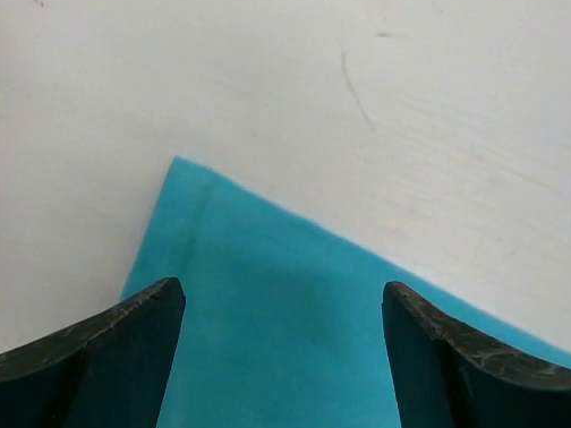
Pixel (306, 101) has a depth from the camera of 21 centimetres.
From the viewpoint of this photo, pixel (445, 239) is 20 centimetres away.
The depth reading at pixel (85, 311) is 19 centimetres.
